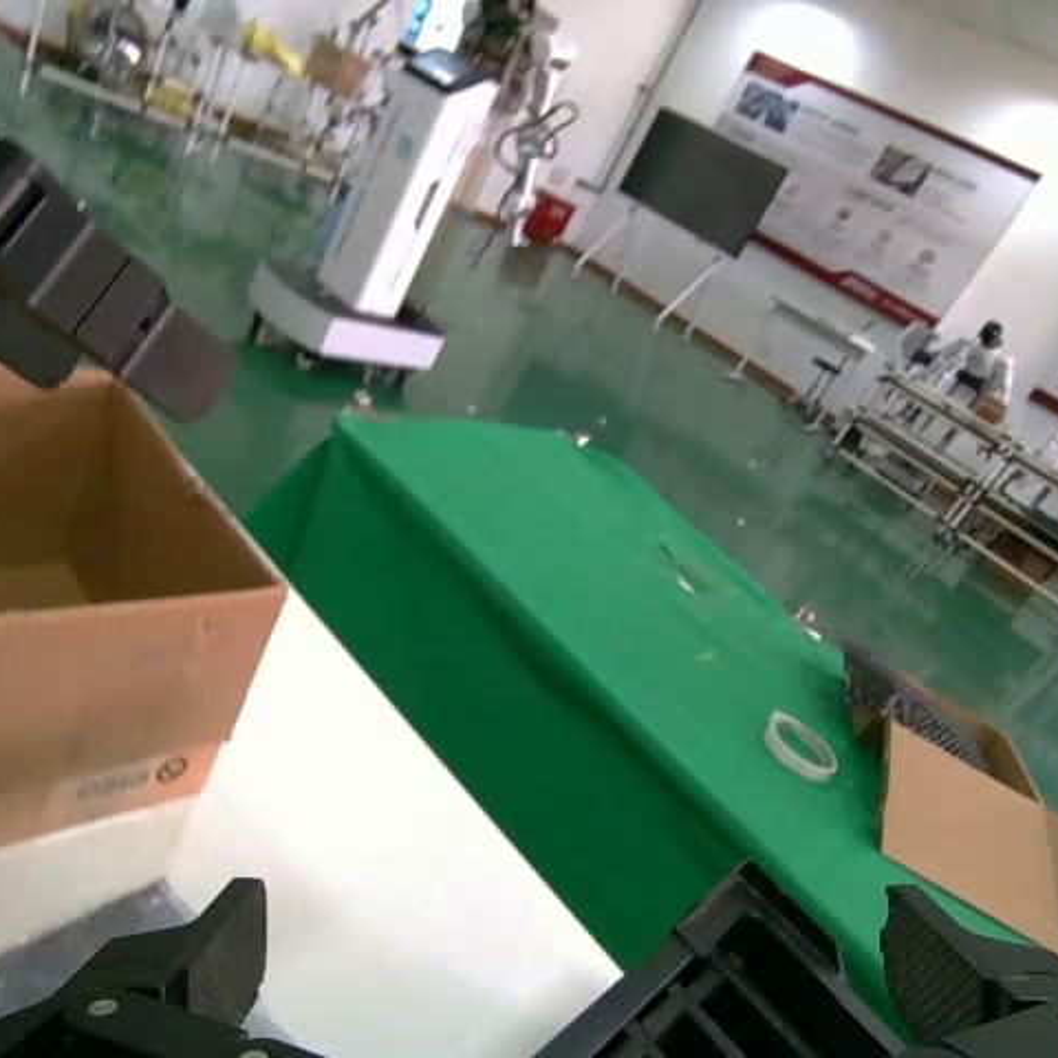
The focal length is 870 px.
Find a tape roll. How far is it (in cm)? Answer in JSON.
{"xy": [818, 770], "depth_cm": 97.2}
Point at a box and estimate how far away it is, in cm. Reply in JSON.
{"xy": [45, 616], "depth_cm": 35.6}
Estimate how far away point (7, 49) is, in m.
4.85
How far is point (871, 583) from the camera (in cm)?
437.2
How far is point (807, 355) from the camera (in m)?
7.15
